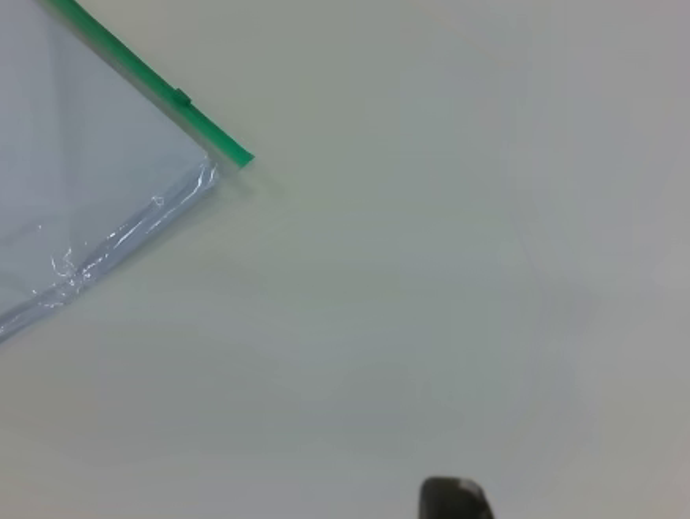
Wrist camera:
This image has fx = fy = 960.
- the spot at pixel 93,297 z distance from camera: 50.0 centimetres
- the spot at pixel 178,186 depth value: 54.2 centimetres
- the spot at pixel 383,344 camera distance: 49.5 centimetres
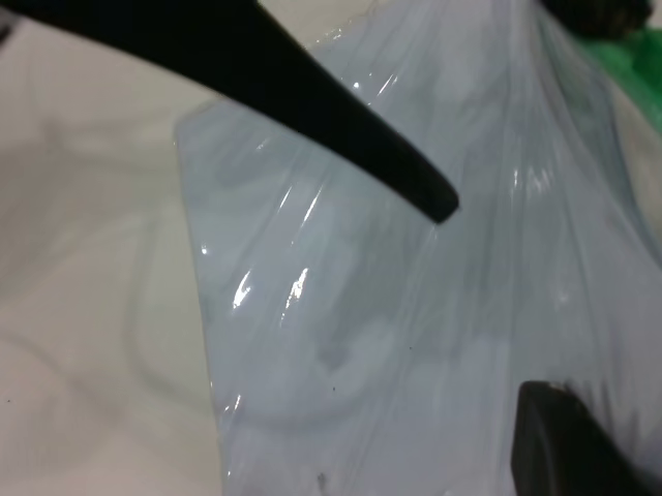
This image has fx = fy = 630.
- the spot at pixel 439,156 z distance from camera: 27.7 centimetres
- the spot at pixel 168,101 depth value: 35.2 centimetres
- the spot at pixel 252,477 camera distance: 24.9 centimetres
